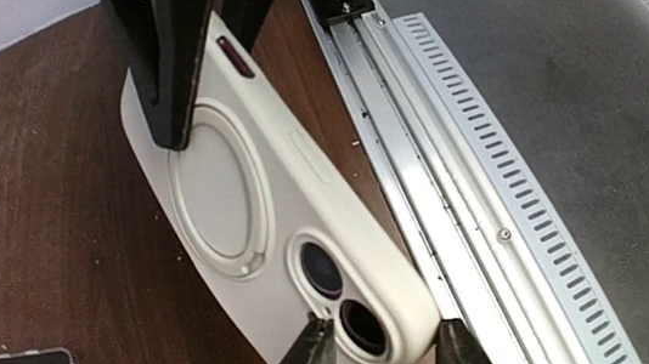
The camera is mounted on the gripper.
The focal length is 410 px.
From the hand's current position, the white case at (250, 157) is to the left.
Projected onto the approach axis, the distance from the fingertips to the white case comes to 0.029 m.
